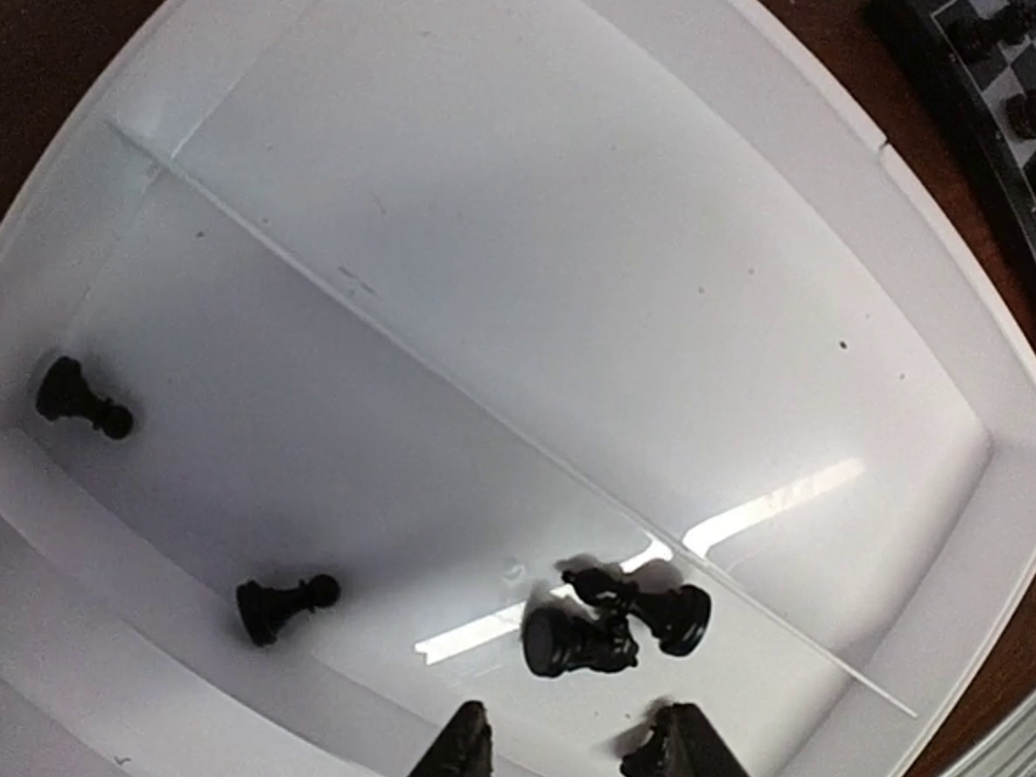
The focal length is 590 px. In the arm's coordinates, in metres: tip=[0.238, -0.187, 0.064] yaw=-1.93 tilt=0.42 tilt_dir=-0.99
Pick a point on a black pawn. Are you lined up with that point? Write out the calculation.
Black pawn: pixel (266, 608)
Spot straight below the gripper: (534, 629)
Gap right in the picture ≈ -0.065 m
Gap up in the picture ≈ 0.008 m
Picture right, in the arm's axes = (cos(yaw), sin(yaw)) = (cos(-1.93), sin(-1.93)) = (-0.352, -0.936)
Picture up, in the arm's axes = (-sin(yaw), cos(yaw)) = (0.936, -0.352)
Move = gap right * picture right + gap up * picture up = -0.065 * (-0.352, -0.936) + 0.008 * (0.936, -0.352) = (0.030, 0.058) m
Goal = tip + move = (0.238, -0.187) + (0.030, 0.058) = (0.268, -0.129) m
Length of the move = sqrt(0.030^2 + 0.058^2) = 0.065 m
Lined up (within 0.02 m)? 0.065 >= 0.02, so no
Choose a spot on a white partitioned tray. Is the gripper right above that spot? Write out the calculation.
White partitioned tray: pixel (467, 290)
Spot straight below the gripper: (534, 629)
Gap right in the picture ≈ -0.014 m
Gap up in the picture ≈ 0.080 m
Picture right, in the arm's axes = (cos(yaw), sin(yaw)) = (cos(-1.93), sin(-1.93)) = (-0.352, -0.936)
Picture up, in the arm's axes = (-sin(yaw), cos(yaw)) = (0.936, -0.352)
Move = gap right * picture right + gap up * picture up = -0.014 * (-0.352, -0.936) + 0.080 * (0.936, -0.352) = (0.080, -0.015) m
Goal = tip + move = (0.238, -0.187) + (0.080, -0.015) = (0.318, -0.202) m
Length of the move = sqrt(0.080^2 + (-0.015)^2) = 0.081 m
Lined up (within 0.02 m)? 0.081 >= 0.02, so no
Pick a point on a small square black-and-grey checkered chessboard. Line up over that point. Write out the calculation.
Small square black-and-grey checkered chessboard: pixel (902, 25)
Spot straight below the gripper: (534, 629)
Gap right in the picture ≈ 0.120 m
Gap up in the picture ≈ 0.181 m
Picture right, in the arm's axes = (cos(yaw), sin(yaw)) = (cos(-1.93), sin(-1.93)) = (-0.352, -0.936)
Picture up, in the arm's axes = (-sin(yaw), cos(yaw)) = (0.936, -0.352)
Move = gap right * picture right + gap up * picture up = 0.120 * (-0.352, -0.936) + 0.181 * (0.936, -0.352) = (0.127, -0.176) m
Goal = tip + move = (0.238, -0.187) + (0.127, -0.176) = (0.365, -0.363) m
Length of the move = sqrt(0.127^2 + (-0.176)^2) = 0.217 m
Already lined up (within 0.02 m)? 0.217 >= 0.02, so no
